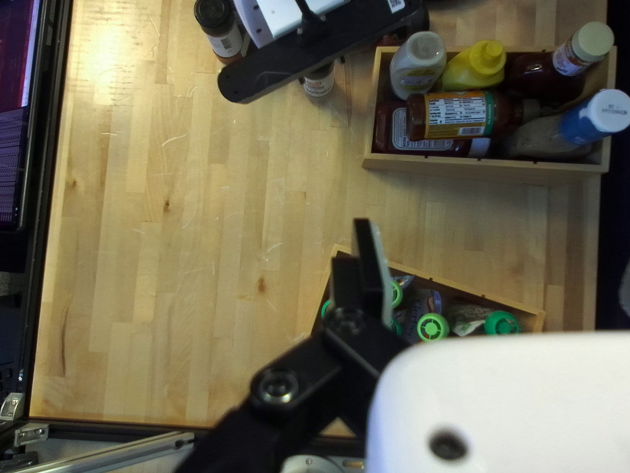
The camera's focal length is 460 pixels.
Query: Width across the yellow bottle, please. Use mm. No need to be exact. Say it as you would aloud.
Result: Forty-five millimetres.
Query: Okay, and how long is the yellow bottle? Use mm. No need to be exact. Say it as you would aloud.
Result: Sixty-eight millimetres.
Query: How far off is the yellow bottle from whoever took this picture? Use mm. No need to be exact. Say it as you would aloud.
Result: Five hundred eleven millimetres.
